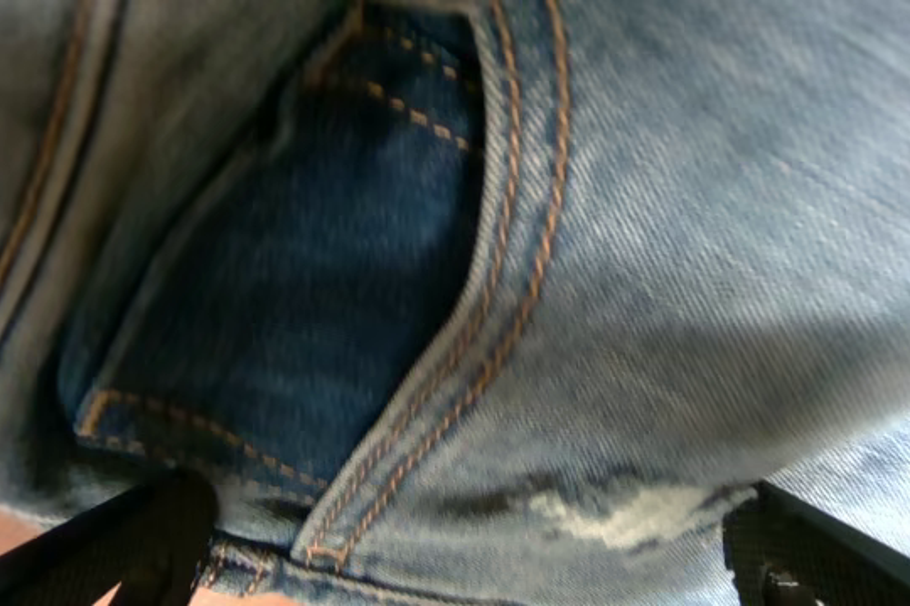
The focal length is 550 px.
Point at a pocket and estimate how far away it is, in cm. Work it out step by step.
Pixel: (287, 310)
Opposite edges: (174, 462), (471, 39)
Span in the image = sqrt((471 - 174)^2 + (462 - 39)^2) = 517 px
Real span ≈ 8.0 cm
Distance from the camera = focal length * real span / span in the image = 550 * 8.0 / 517 = 8.5 cm
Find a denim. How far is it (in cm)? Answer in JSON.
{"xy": [717, 191], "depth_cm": 7.9}
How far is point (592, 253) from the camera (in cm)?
8.0
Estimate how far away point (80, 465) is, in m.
0.091
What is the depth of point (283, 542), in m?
0.098
